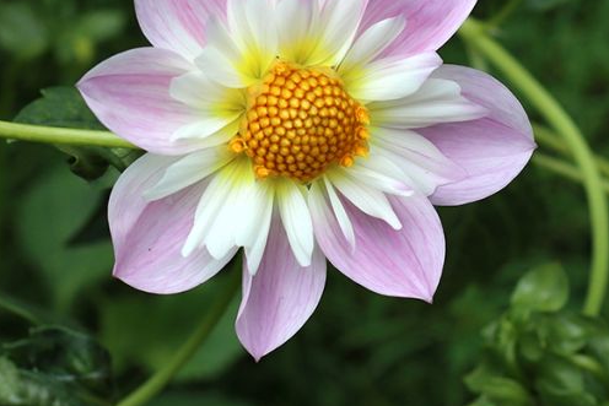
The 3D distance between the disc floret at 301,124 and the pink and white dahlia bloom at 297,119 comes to 0.1 cm.
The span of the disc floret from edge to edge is 2.4 cm.
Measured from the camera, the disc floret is 39.1 cm away.
